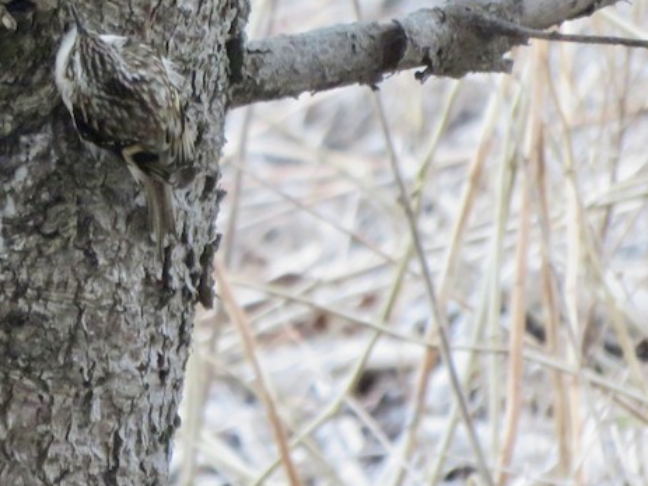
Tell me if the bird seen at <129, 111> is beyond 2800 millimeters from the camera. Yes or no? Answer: no
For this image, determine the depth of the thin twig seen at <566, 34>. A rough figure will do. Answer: The range from the camera to the thin twig seen at <566, 34> is 1265 millimeters.
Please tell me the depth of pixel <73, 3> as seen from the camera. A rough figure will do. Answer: In this image, the depth of pixel <73, 3> is roughly 1124 millimeters.
